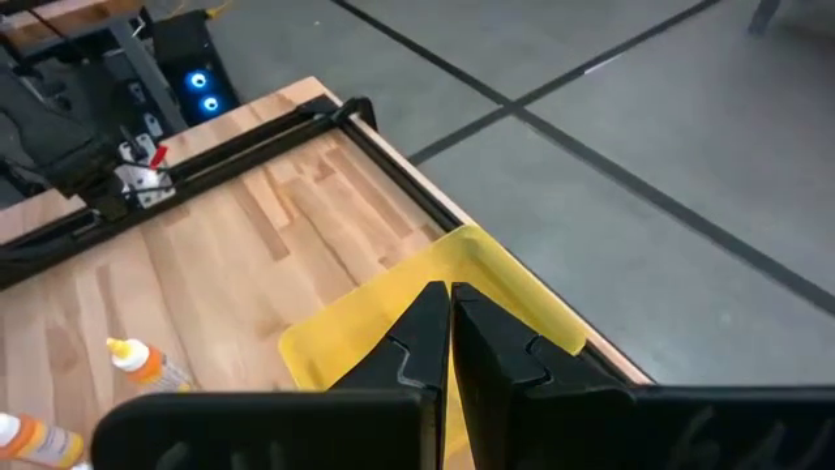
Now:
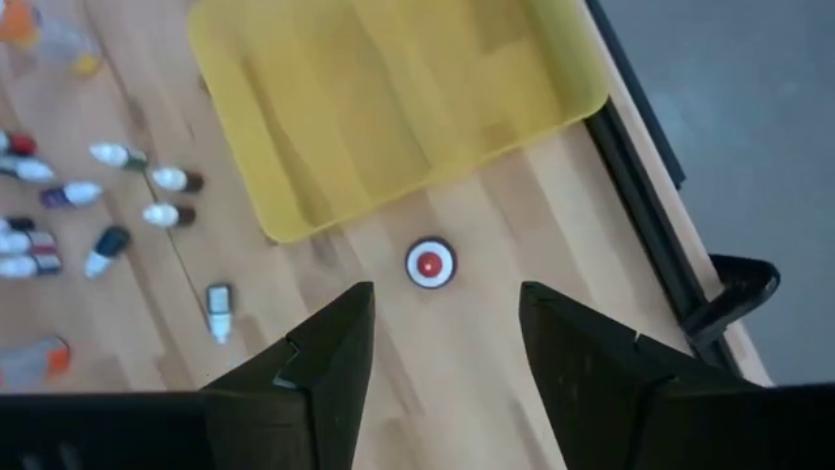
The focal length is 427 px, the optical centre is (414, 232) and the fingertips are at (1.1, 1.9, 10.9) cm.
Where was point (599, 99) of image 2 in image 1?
[580, 342]
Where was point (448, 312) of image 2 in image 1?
out of view
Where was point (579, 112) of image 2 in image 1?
[571, 351]
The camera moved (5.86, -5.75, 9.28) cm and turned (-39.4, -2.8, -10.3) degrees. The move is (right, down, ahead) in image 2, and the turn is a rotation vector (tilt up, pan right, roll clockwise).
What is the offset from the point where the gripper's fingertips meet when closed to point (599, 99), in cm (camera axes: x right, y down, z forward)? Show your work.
In image 1: (580, 342)
Lens distortion: small, but the parallax is too slight for a reliable depth
Depth ~ 28.0 cm
Right of the camera ~ 12.3 cm
Down from the camera ~ -8.8 cm
Offset = (right, down, depth) - fingertips = (12.3, -8.8, 28.0) - (1.1, 1.9, 10.9) = (11.2, -10.7, 17.1) cm
Between the fingers? no
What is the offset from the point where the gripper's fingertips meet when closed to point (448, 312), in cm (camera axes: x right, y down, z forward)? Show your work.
In image 1: out of view, so can't triangulate
Depth ~ 35.1 cm
Right of the camera = (x - centre x) * depth / focal length = (448 - 414) * 35.1 / 427 = 2.8 cm
Down from the camera = (y - centre y) * depth / focal length = (312 - 232) * 35.1 / 427 = 6.6 cm
Offset = (right, down, depth) - fingertips = (2.8, 6.6, 35.1) - (1.1, 1.9, 10.9) = (1.7, 4.7, 24.2) cm
Between the fingers? no
